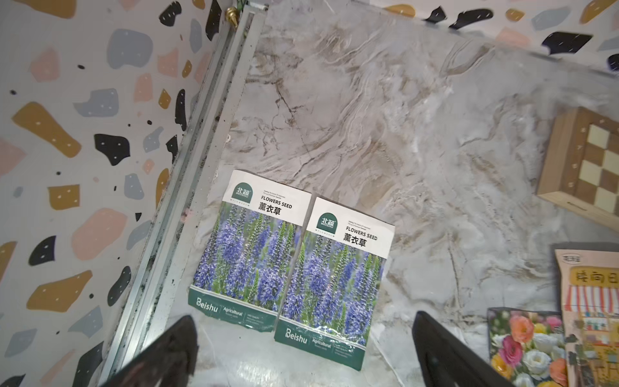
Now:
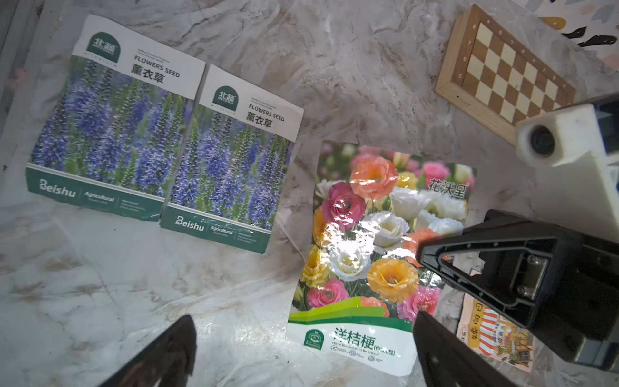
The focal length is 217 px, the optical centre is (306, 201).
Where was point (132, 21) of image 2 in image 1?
[261, 169]
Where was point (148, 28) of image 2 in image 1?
[271, 172]
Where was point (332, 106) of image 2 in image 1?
[422, 220]
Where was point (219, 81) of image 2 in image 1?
[322, 209]
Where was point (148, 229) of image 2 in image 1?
[264, 339]
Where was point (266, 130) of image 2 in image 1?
[361, 249]
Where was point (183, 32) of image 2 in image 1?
[295, 171]
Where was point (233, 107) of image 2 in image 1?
[333, 230]
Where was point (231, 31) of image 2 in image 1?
[331, 164]
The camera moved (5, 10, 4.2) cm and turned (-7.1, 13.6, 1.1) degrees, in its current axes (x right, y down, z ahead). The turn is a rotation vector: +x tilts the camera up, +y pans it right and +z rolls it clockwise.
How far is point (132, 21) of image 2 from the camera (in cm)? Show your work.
Match in image 1: (261, 169)
Lens distortion: small, but non-square pixels can throw off triangulation
Estimated depth ~ 22.5 cm
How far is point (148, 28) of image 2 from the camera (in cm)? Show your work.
Match in image 1: (271, 172)
Lens distortion: small, but non-square pixels can throw off triangulation
Estimated depth ~ 22.9 cm
